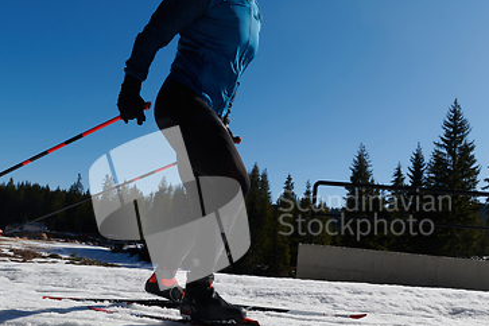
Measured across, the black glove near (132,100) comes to 0.13 m.
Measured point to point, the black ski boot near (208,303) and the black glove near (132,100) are 0.88 m apart.
